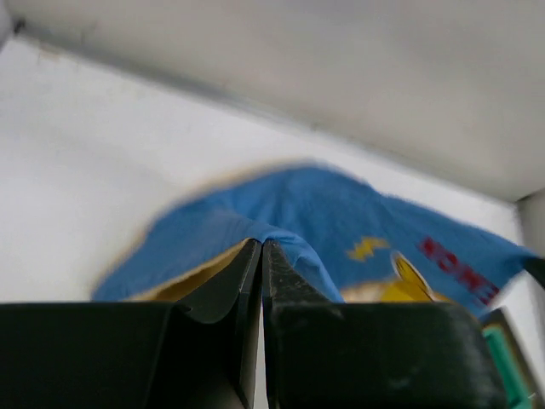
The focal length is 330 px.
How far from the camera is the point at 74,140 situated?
18.85 inches

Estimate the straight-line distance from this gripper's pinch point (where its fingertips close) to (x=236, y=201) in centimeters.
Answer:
38.2

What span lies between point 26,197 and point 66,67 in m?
0.219

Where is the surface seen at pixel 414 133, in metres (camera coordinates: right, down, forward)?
(0.289, -0.158, 0.689)

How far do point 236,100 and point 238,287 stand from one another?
1.870ft

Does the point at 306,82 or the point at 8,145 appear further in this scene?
the point at 306,82

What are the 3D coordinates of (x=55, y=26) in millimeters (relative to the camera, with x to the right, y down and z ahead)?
(-351, -292, 528)

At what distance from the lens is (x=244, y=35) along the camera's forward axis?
0.513 metres

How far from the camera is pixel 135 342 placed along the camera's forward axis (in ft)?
0.105

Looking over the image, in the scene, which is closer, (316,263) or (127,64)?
(316,263)

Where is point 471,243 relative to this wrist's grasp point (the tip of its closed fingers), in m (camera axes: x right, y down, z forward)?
(0.222, 0.021, 0.214)

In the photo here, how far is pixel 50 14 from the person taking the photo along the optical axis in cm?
51.2

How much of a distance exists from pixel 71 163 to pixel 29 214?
0.286 feet

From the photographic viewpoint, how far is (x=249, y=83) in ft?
1.989

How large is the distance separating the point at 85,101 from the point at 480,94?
25.71 inches

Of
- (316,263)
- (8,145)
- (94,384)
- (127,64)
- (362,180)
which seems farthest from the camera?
(362,180)

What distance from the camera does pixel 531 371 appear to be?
0.637 meters

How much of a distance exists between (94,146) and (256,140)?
25.8 cm

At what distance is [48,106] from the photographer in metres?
0.481

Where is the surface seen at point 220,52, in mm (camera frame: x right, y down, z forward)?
(-89, -258, 546)

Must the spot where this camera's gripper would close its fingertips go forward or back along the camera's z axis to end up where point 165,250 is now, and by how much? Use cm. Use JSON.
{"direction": "forward", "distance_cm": 29.6}

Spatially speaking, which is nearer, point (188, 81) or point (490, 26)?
point (490, 26)

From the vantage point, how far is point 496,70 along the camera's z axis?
1.731 ft

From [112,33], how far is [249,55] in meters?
0.223

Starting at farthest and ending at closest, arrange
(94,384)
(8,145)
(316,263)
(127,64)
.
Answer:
1. (127,64)
2. (8,145)
3. (316,263)
4. (94,384)

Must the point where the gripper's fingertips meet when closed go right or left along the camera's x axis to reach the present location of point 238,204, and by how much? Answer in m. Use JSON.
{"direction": "left", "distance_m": 0.051}

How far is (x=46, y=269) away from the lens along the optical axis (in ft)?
1.355
